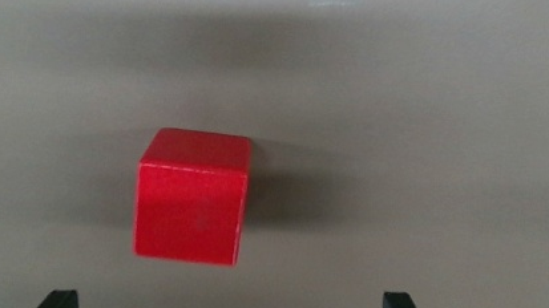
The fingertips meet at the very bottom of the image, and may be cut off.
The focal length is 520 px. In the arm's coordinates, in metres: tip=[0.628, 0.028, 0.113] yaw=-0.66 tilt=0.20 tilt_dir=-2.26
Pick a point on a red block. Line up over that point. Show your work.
Red block: pixel (194, 173)
Where the gripper would land: (242, 199)
Error right in the image ≈ -0.021 m
Error up in the image ≈ 0.013 m
Image right, in the arm's axes = (cos(yaw), sin(yaw)) = (cos(-0.66), sin(-0.66)) = (0.790, -0.613)
Image up, in the arm's axes = (-sin(yaw), cos(yaw)) = (0.613, 0.790)
Move = error right * image right + error up * image up = -0.021 * (0.790, -0.613) + 0.013 * (0.613, 0.790) = (-0.009, 0.023) m
Goal = tip + move = (0.628, 0.028) + (-0.009, 0.023) = (0.619, 0.051) m
Distance to move = sqrt((-0.009)^2 + 0.023^2) = 0.025 m
Lined up before moving (within 0.02 m)? 0.025 >= 0.02, so no
